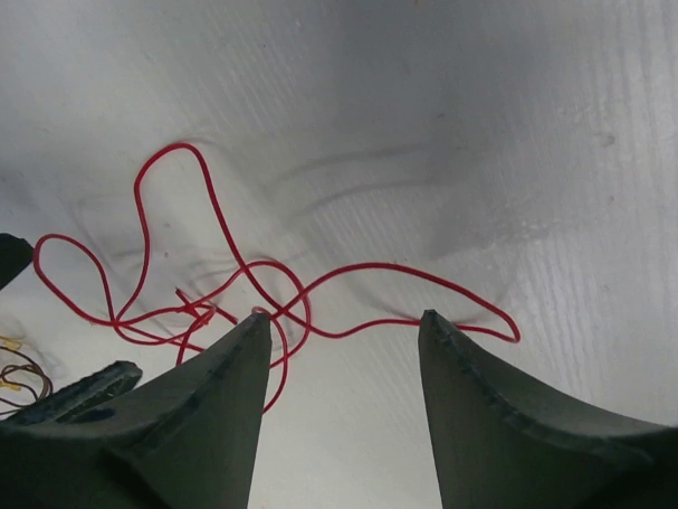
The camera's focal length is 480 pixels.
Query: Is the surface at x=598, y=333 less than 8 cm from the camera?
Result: nope
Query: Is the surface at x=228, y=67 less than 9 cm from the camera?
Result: nope
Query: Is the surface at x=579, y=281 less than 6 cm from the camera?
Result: nope
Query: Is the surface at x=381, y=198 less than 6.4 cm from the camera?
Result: nope
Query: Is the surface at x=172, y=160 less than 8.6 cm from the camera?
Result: nope
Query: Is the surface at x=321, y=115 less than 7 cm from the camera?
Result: nope
